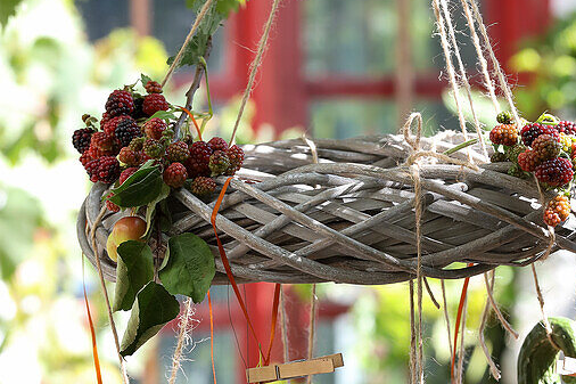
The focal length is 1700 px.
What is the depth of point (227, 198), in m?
1.086
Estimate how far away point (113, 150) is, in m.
1.132
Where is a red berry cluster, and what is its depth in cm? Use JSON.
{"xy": [151, 141], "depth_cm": 110.0}
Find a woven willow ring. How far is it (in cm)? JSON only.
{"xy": [378, 213], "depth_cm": 106.5}
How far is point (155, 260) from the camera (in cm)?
110.7
